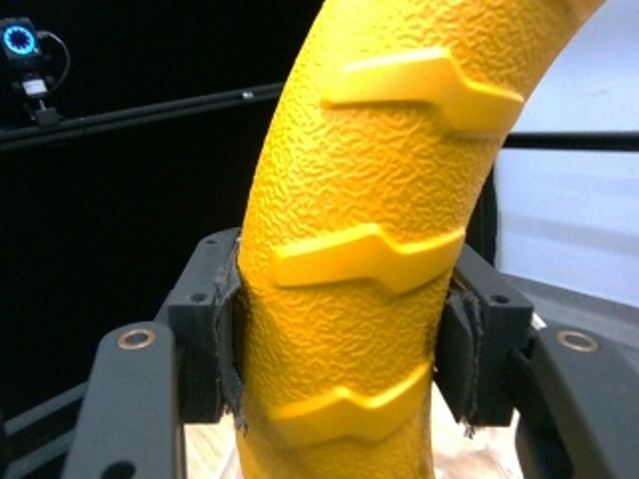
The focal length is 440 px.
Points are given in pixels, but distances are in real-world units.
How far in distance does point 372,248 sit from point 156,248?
1.375 metres

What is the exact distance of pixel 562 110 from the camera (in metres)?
1.484

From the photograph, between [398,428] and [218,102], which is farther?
[218,102]

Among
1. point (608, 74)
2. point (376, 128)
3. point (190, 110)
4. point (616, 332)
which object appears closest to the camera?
point (376, 128)

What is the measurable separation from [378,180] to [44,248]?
4.317 ft

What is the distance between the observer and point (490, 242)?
5.824ft

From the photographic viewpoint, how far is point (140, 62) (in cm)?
117.5

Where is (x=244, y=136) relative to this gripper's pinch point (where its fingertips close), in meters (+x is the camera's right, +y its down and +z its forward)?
(-0.256, -0.353, 1.337)

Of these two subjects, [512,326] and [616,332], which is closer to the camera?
[512,326]

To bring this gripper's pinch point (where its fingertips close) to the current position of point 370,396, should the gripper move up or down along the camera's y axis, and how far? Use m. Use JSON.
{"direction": "down", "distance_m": 0.022}

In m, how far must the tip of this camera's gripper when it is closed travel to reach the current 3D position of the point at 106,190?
1.265

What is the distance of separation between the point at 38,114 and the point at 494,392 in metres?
1.206

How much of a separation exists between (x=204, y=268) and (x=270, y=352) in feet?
0.069

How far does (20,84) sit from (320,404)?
3.963 ft

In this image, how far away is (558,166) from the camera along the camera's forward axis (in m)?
1.607

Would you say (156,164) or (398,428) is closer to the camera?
(398,428)

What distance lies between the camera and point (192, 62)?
1268mm

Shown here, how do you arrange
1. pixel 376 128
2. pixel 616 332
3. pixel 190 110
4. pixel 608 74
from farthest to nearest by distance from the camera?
pixel 616 332 → pixel 608 74 → pixel 190 110 → pixel 376 128

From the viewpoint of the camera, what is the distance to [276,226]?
0.246 feet

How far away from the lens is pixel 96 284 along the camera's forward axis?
4.097ft

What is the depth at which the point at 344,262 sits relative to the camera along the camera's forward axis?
7.2 cm

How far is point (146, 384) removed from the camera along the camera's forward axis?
0.059 metres

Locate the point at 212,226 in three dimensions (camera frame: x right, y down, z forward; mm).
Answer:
(-363, -44, 1450)

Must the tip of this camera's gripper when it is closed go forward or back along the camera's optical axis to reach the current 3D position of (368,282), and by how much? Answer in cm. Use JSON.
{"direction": "back", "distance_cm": 3.9}

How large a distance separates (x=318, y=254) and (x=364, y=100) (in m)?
0.025

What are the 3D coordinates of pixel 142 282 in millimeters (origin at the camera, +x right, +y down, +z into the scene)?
(-560, 136, 1338)

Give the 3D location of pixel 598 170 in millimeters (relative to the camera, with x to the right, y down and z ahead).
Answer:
(947, -236, 1534)
